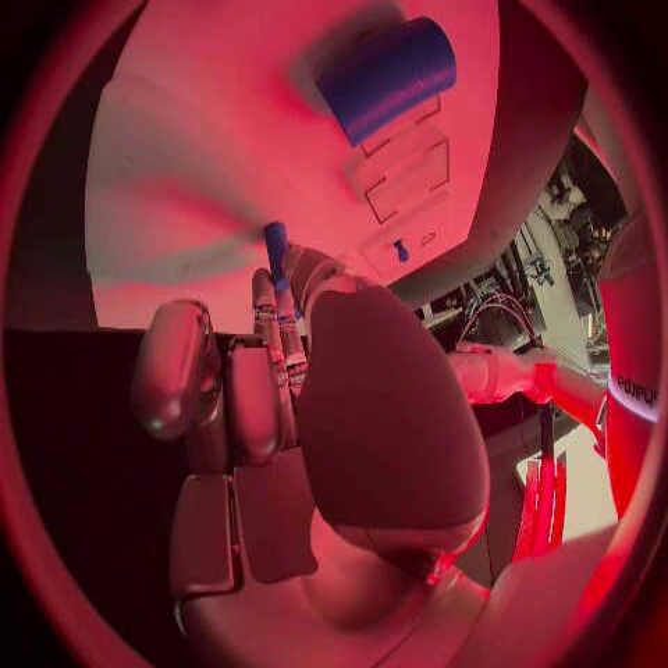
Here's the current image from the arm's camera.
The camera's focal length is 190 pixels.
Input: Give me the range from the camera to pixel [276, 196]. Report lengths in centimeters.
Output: 11.1 centimeters
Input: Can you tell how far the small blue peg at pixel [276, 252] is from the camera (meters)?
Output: 0.121 meters
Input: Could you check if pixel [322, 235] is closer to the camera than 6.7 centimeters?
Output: nope
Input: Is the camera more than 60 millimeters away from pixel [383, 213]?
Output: yep
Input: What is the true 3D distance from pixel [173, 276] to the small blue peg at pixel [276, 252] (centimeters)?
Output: 9.4 centimeters
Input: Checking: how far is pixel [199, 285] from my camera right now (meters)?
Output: 0.148 meters
